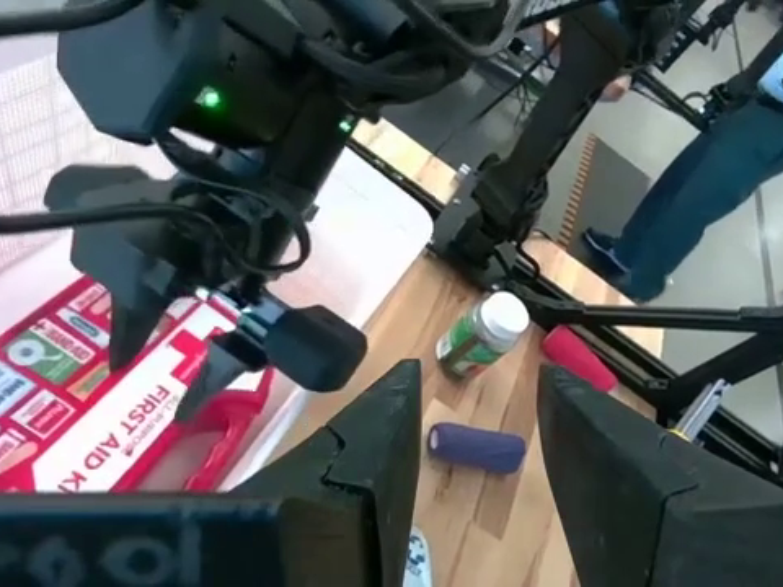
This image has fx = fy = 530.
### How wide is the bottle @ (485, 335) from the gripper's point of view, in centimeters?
Probably around 6.0 centimeters.

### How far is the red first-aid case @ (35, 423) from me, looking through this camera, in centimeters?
It's about 34.0 centimeters away.

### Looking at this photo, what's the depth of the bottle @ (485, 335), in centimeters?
Estimated at 57.0 centimeters.

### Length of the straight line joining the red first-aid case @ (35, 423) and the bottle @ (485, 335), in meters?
About 0.390 meters apart.

